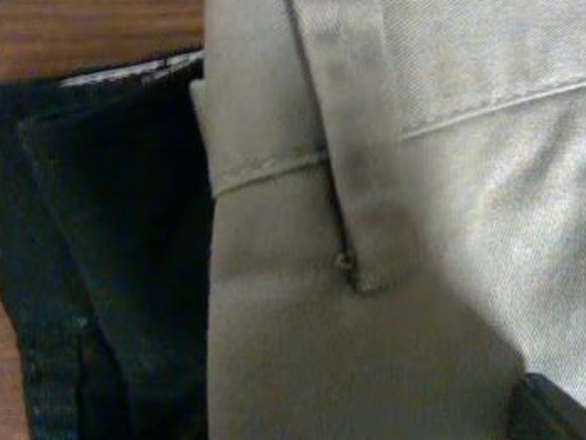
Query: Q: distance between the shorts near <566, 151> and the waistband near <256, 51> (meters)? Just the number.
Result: 0.053
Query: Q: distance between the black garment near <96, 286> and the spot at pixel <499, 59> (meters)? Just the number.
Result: 0.077
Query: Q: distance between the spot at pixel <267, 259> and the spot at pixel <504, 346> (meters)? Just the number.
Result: 0.043
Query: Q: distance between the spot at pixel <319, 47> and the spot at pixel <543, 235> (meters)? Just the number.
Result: 0.048
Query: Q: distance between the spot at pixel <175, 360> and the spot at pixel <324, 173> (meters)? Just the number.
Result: 0.042
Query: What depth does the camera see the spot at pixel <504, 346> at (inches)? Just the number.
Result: 3.5
